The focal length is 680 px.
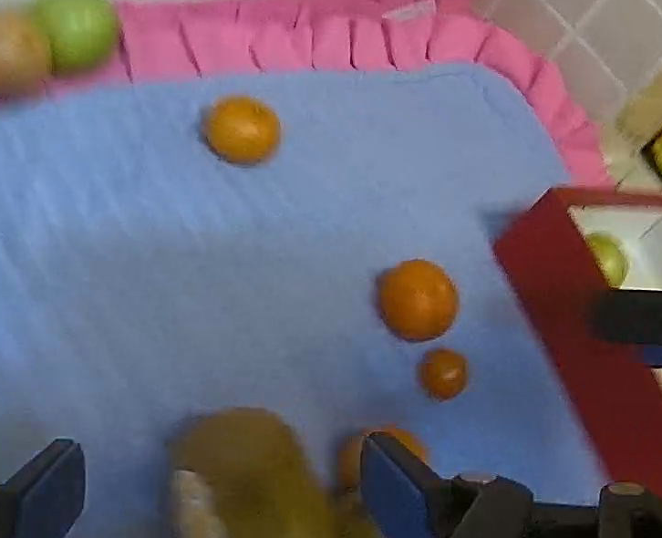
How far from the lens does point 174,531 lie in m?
0.221

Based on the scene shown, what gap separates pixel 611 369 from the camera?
1.260 ft

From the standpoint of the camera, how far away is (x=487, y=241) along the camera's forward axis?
457 mm

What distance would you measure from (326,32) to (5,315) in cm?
32.0

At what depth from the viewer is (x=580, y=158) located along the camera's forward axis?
22.03 inches

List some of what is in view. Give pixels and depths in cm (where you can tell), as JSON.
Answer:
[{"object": "small orange mandarin", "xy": [354, 456]}, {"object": "pale sticker", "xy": [201, 523], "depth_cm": 19.9}]

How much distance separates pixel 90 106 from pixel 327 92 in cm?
17.8

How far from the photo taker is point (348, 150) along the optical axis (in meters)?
0.423

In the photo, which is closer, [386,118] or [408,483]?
[408,483]

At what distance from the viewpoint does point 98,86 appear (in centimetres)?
33.0

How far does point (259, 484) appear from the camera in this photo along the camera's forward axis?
204 millimetres

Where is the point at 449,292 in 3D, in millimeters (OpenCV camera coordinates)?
(60, 12, 346)

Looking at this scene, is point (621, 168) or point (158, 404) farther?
point (621, 168)

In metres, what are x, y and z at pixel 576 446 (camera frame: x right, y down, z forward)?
(0.152, 0.105, 0.389)

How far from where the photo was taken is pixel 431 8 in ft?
1.855

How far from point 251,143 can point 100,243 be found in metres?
0.105

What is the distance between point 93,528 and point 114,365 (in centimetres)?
6.5

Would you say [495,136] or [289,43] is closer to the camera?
[289,43]
